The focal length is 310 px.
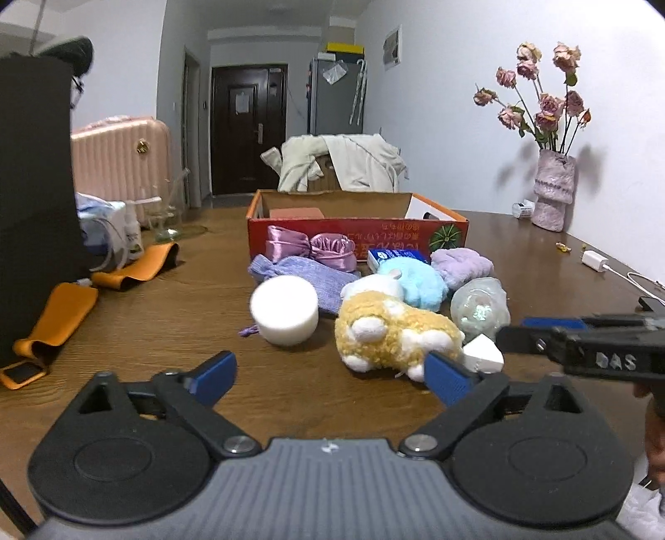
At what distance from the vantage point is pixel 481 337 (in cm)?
24.7

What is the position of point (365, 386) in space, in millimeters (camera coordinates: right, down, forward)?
(27, 85, 231)

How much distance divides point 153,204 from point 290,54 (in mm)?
4623

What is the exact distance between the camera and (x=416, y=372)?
21.5 centimetres

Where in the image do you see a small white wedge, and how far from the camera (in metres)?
[484, 353], 0.230 metres

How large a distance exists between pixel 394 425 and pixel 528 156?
1.122m

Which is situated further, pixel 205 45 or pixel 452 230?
pixel 205 45

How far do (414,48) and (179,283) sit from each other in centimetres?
211.4

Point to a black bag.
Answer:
[33, 200]

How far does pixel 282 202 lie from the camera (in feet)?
1.969

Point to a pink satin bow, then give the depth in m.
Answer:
(312,247), 0.388 m

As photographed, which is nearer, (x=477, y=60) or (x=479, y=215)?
(x=479, y=215)

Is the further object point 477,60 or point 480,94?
point 477,60

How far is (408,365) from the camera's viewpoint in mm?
218

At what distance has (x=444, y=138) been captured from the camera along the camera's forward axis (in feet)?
4.881

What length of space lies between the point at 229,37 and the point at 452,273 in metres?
4.900

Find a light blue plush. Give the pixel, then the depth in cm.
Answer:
(416, 278), 33.5 cm

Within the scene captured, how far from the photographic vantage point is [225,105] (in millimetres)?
4010

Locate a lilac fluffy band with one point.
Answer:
(461, 266)

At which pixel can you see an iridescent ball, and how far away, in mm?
(480, 310), 254 mm

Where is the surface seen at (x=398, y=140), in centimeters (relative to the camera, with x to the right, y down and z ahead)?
(49.6, -101.1, 210.4)

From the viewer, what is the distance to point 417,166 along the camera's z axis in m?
1.858

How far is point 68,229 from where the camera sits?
0.299 metres
